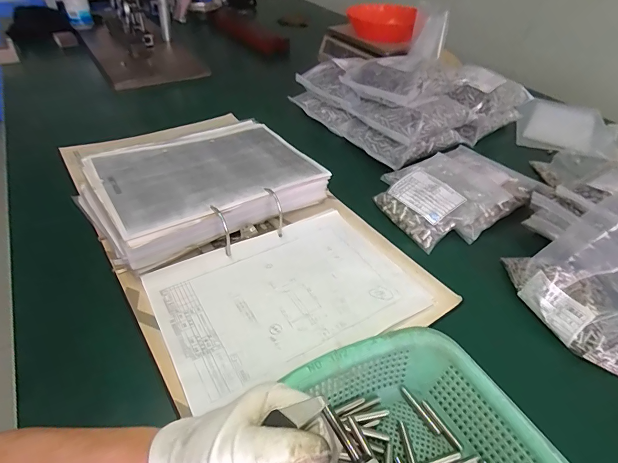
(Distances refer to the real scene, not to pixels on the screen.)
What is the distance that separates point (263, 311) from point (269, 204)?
0.169 meters

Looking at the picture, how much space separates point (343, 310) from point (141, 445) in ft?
0.855

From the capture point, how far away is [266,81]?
102.6cm

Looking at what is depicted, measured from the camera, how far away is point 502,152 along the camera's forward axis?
0.815 metres

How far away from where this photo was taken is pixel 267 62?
1054mm

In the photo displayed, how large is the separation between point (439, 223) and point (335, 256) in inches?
6.37

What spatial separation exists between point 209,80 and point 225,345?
30.34 inches

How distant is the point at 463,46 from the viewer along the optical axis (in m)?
1.551

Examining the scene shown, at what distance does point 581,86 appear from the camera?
1.492 m

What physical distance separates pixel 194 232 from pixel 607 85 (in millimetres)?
1745

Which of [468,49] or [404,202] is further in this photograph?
[468,49]

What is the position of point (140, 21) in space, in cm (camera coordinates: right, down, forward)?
(-48.1, -59.8, 105.9)

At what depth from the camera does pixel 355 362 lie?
32.4 cm

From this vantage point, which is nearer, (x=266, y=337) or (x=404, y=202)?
(x=266, y=337)

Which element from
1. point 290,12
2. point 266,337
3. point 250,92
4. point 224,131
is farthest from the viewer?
point 290,12

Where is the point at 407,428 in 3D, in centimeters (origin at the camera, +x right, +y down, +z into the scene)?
(9.1, 18.2, 34.3)

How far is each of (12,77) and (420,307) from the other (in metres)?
1.037

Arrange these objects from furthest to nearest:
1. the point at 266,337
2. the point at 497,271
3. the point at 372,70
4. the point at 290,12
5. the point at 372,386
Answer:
the point at 290,12 > the point at 372,70 > the point at 497,271 > the point at 266,337 > the point at 372,386

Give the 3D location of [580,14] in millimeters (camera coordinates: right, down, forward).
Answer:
(987, -787, 1350)

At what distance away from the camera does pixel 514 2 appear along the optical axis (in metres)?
1.389

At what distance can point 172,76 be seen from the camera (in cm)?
91.3

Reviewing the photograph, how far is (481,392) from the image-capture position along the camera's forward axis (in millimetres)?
314

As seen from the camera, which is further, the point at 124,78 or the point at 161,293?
the point at 124,78
